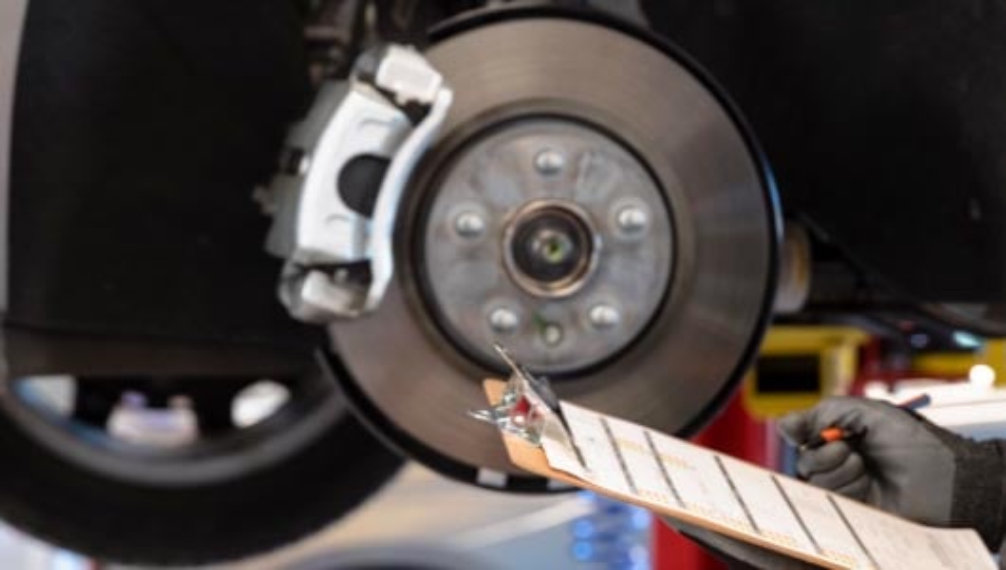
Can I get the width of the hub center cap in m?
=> The breadth of the hub center cap is about 0.06 meters.
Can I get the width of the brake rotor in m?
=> The breadth of the brake rotor is about 0.31 meters.
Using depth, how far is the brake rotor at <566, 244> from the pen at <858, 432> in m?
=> The distance from the brake rotor at <566, 244> to the pen at <858, 432> is 0.23 meters.
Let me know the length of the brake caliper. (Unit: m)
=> The estimated length of the brake caliper is 0.18 meters.
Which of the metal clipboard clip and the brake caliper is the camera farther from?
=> Of the metal clipboard clip and the brake caliper, the camera is farther from the brake caliper.
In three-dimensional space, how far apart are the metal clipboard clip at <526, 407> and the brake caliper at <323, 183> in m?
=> A string stretched from the metal clipboard clip at <526, 407> to the brake caliper at <323, 183> would measure 0.28 meters.
